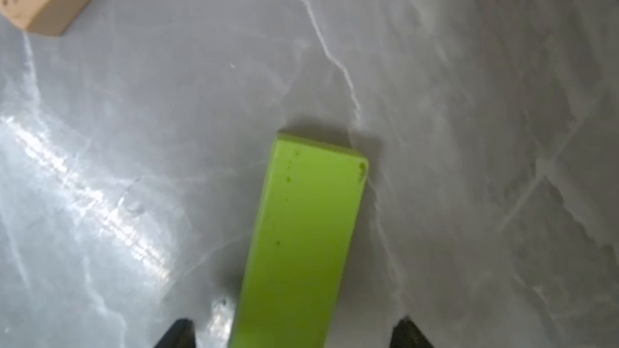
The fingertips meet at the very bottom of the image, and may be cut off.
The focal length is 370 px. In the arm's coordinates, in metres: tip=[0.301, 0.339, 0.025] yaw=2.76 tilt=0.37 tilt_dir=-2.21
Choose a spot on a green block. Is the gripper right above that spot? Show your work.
Green block: pixel (302, 275)
Spot straight below the gripper: (292, 334)
Error right in the picture ≈ 0.002 m
Error up in the picture ≈ 0.016 m
Picture right, in the arm's axes = (cos(yaw), sin(yaw)) = (cos(2.76), sin(2.76)) = (-0.928, 0.372)
Picture up, in the arm's axes = (-sin(yaw), cos(yaw)) = (-0.372, -0.928)
Move = error right × picture right + error up × picture up = 0.002 × (-0.928, 0.372) + 0.016 × (-0.372, -0.928) = (-0.008, -0.014) m
New position = tip + move = (0.301, 0.339) + (-0.008, -0.014) = (0.293, 0.325) m
Length of the move = √((-0.008)² + (-0.014)²) = 0.016 m
Lined up (within 0.02 m)? 0.016 < 0.02, so yes
